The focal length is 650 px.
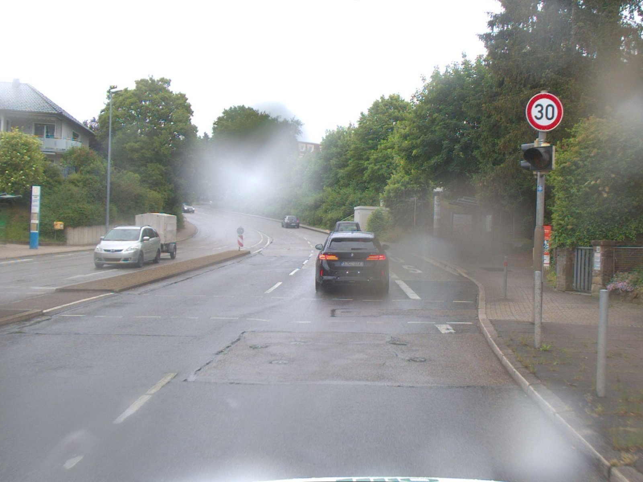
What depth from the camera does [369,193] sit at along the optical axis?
244 ft

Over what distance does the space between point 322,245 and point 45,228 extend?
103 feet

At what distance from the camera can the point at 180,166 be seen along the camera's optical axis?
60.6m

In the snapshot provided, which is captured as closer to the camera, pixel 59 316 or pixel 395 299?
pixel 59 316

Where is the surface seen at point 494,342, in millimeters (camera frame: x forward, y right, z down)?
(9017, 2435, 1361)

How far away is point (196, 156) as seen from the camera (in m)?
62.3

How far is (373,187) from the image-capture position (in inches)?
2963

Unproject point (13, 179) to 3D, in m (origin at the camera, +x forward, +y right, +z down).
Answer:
(41.72, -19.27, -3.69)

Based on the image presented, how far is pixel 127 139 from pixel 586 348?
54.7 meters

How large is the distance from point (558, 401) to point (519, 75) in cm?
614

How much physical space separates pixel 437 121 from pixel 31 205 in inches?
1069

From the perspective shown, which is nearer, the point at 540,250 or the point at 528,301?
the point at 528,301

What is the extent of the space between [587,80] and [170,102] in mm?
54487

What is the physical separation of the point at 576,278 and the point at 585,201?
1939 mm

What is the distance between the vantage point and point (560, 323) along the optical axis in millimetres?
10652

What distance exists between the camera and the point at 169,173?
6030 centimetres

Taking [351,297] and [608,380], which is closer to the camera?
[608,380]

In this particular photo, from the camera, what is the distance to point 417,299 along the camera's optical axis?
15.4 m

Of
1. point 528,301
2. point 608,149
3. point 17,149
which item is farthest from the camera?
point 17,149

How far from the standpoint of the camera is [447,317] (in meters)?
12.2

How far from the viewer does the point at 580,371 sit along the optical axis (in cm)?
661

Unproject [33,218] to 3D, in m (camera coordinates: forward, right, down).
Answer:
(37.51, -16.24, -1.20)

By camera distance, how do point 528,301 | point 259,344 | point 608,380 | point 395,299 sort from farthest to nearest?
point 395,299 → point 528,301 → point 259,344 → point 608,380
